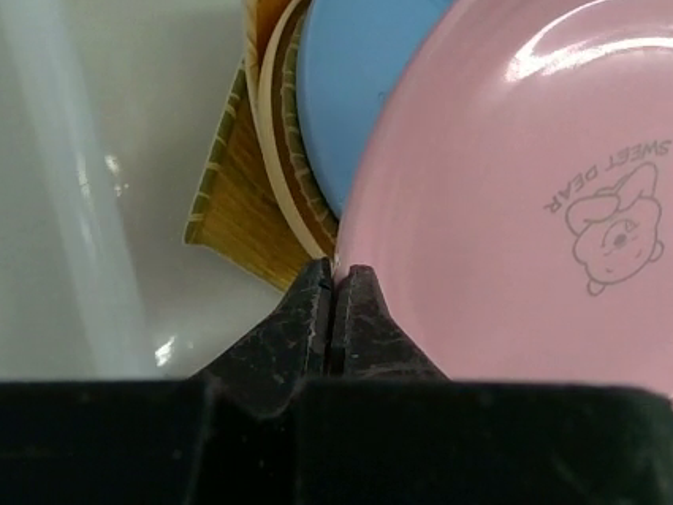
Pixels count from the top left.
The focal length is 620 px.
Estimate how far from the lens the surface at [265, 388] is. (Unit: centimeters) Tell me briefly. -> It's about 7.8 centimetres away.
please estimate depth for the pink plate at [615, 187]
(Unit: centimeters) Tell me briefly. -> Maybe 17.4 centimetres.
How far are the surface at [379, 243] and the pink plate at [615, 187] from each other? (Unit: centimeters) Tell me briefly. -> 7.6 centimetres or so.
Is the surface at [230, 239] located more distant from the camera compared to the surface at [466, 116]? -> yes
